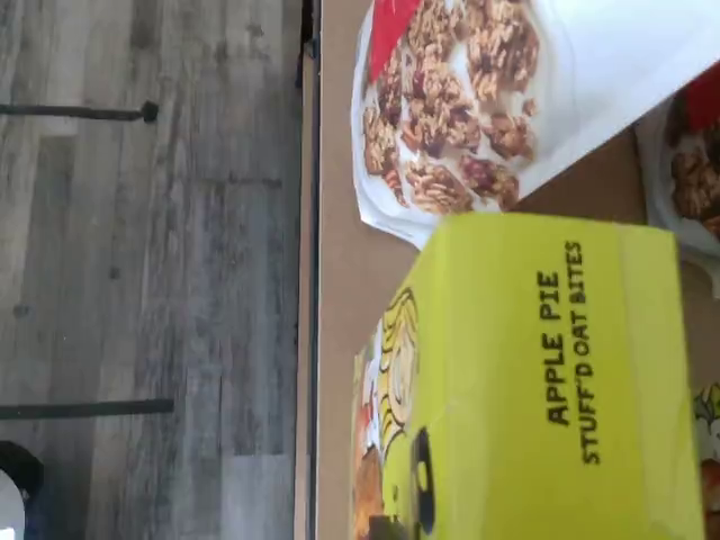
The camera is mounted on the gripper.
[INFO] the point at (43,87) z-depth (mm): 1095
[INFO] real distance the point at (78,273) to the point at (223,305) (mm): 215
[INFO] the point at (223,305) camera depth (mm): 1020
[INFO] estimated depth of the point at (170,90) (mm): 1118
[INFO] the point at (78,273) depth estimate (mm): 1007
[INFO] the point at (88,223) camera depth (mm): 1033
